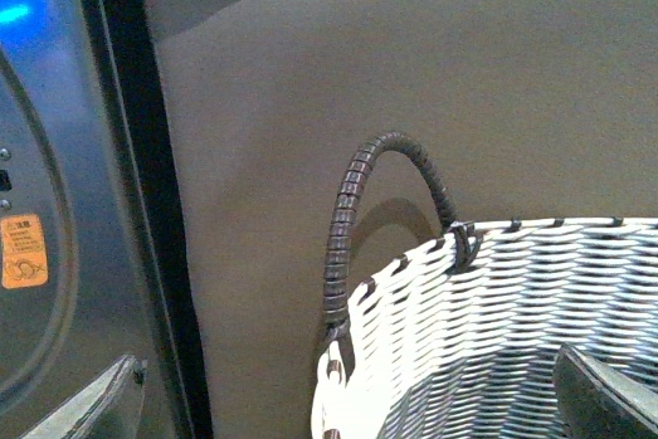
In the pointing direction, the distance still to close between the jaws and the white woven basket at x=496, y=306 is 23cm.
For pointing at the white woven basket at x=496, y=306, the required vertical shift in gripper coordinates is down.
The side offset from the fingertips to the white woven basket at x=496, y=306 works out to 15cm right.
